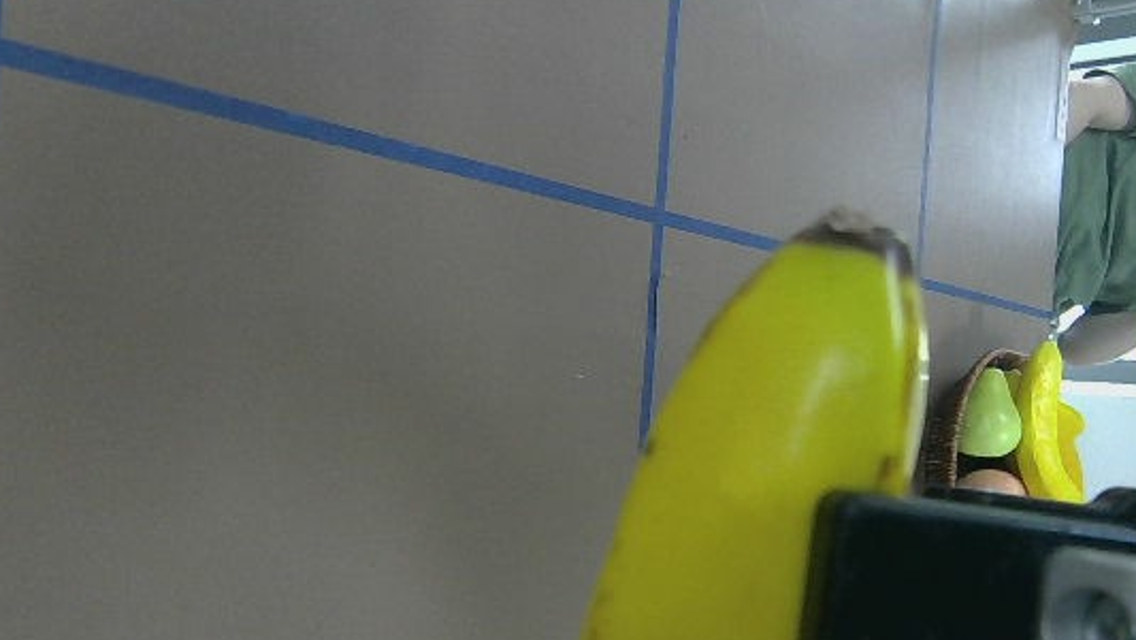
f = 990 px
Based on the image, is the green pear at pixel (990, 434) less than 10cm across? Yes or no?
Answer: Yes.
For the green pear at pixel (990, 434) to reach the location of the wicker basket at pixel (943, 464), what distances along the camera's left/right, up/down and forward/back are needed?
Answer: 4.2cm to the left / 3.0cm down / 0.9cm forward.
